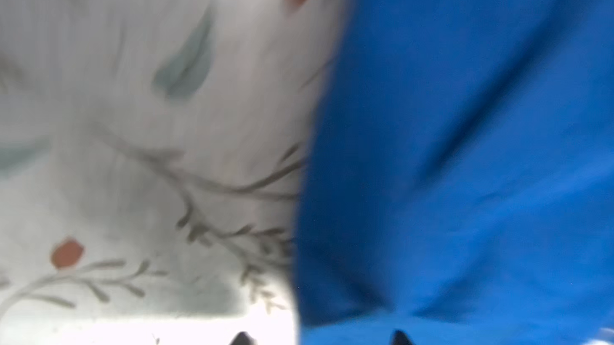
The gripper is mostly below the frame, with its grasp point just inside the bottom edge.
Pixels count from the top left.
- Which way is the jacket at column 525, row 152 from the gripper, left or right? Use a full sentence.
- To center on the jacket at column 525, row 152, the arm must translate right.
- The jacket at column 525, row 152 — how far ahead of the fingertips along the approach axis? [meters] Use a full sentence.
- Along where the gripper points, the separation between its tips and the jacket at column 525, row 152 is 0.020 meters.
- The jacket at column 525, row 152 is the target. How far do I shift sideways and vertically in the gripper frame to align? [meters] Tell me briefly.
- Move 0.065 meters right and 0.057 meters up.
